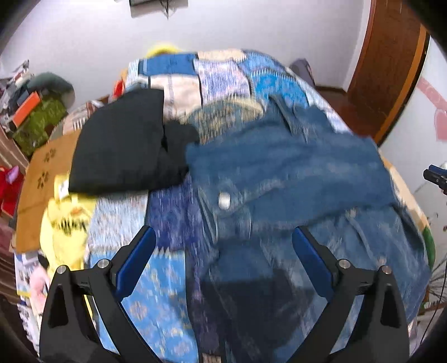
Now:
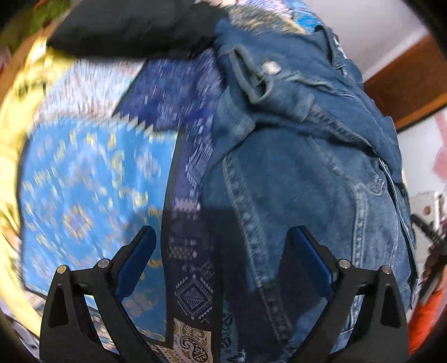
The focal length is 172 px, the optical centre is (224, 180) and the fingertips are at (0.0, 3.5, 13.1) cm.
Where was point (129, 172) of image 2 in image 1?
[162, 280]
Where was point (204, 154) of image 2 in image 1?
[200, 267]
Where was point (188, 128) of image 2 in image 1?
[189, 250]
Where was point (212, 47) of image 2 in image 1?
[189, 173]
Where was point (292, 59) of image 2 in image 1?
[244, 169]
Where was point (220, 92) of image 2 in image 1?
[200, 221]
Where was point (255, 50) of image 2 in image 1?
[212, 186]
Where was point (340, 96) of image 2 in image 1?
[287, 188]
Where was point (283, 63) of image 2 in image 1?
[233, 189]
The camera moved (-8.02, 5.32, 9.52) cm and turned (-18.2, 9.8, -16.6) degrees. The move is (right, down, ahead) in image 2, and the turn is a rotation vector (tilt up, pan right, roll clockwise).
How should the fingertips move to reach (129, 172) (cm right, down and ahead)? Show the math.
Same point in image 1: (162, 280)
Lens distortion: too large to triangulate
Depth by eye: about 13.8 cm
Right of the camera: about -8.5 cm
Down from the camera: about -0.7 cm
From the fingertips = (right, down, depth) - fingertips = (-8.5, -0.7, 13.8) - (0.0, 3.5, 13.1) = (-8.5, -4.2, 0.7) cm
Between the fingers? no
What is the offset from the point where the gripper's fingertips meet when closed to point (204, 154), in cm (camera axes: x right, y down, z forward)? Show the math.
Same point in image 1: (200, 267)
Lens distortion: too large to triangulate
Depth by eye: about 14.5 cm
Right of the camera = (x - centre x) * depth / focal length = (204 - 224) * 14.5 / 172 = -1.7 cm
Down from the camera = (y - centre y) * depth / focal length = (154 - 180) * 14.5 / 172 = -2.2 cm
From the fingertips = (right, down, depth) - fingertips = (-1.7, -2.2, 14.5) - (0.0, 3.5, 13.1) = (-1.7, -5.7, 1.4) cm
Between the fingers? no
